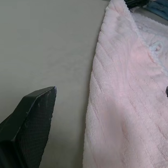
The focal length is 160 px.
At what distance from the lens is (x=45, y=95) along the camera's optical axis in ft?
0.288

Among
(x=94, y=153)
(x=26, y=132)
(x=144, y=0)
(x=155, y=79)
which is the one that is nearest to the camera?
(x=26, y=132)

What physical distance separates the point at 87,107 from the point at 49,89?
0.238ft

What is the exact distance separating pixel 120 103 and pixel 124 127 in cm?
2.9

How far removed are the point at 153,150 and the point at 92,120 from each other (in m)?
0.063

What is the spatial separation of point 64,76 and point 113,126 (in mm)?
77

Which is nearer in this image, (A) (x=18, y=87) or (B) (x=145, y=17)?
(A) (x=18, y=87)

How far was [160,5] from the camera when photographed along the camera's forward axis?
384 mm

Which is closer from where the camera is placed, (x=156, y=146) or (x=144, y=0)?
(x=156, y=146)

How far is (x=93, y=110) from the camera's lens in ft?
0.534

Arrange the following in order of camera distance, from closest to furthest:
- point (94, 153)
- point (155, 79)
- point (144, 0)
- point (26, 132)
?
point (26, 132)
point (94, 153)
point (155, 79)
point (144, 0)

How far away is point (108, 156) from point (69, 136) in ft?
0.121

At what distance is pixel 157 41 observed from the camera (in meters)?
0.310

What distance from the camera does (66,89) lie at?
175 mm

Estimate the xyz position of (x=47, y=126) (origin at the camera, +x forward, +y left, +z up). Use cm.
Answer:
(8.9, 1.9, -2.2)

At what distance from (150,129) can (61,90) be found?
100 millimetres

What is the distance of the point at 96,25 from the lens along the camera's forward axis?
287mm

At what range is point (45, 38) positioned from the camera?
228 millimetres

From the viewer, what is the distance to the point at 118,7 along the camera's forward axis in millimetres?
323

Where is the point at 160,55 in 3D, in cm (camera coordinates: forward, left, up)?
(27.6, -13.6, 5.1)

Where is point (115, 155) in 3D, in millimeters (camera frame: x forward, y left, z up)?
(138, -27, -61)

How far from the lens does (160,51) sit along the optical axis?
286mm

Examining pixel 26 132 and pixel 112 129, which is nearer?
pixel 26 132
